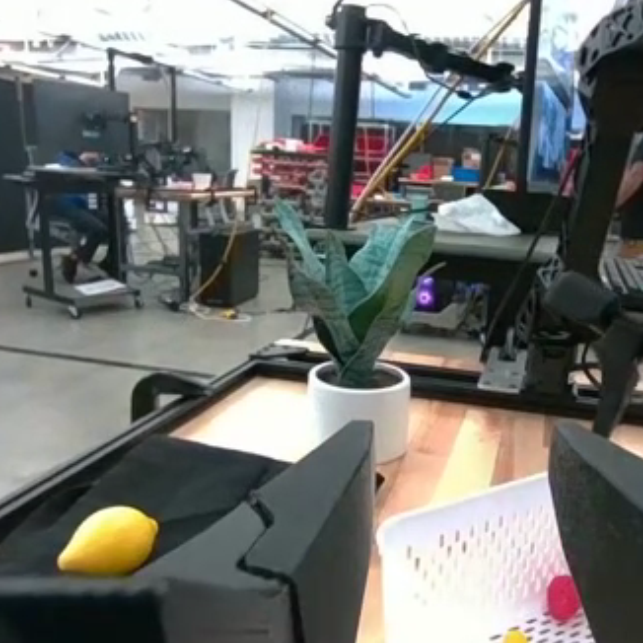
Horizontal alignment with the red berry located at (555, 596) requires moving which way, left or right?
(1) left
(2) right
(2)
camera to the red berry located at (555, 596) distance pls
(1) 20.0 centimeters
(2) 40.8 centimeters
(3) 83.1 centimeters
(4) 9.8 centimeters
(2)
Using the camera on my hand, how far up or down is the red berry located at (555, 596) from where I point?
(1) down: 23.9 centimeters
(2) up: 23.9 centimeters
(1)
